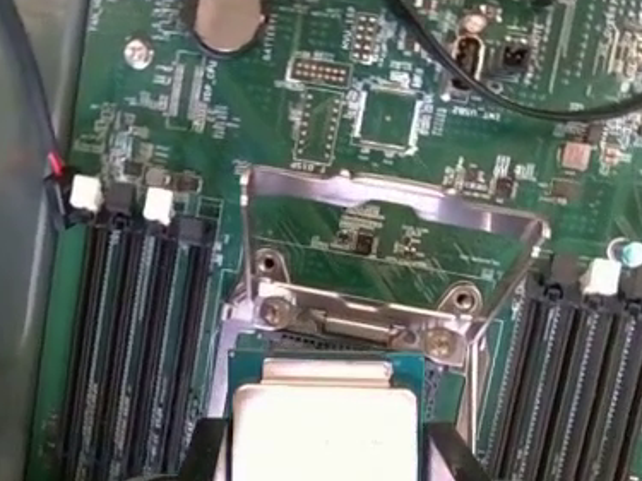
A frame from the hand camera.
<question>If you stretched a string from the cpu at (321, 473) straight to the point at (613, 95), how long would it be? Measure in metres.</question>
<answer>Around 0.127 m.</answer>
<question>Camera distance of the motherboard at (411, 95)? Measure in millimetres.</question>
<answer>Around 190 mm.</answer>
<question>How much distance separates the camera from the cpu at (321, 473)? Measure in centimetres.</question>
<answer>Around 14.1 cm.</answer>
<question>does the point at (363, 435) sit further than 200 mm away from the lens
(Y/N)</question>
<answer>N.</answer>
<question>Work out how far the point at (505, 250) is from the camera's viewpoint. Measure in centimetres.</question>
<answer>Around 19.2 cm.</answer>
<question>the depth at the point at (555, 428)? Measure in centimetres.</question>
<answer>Around 19.2 cm.</answer>
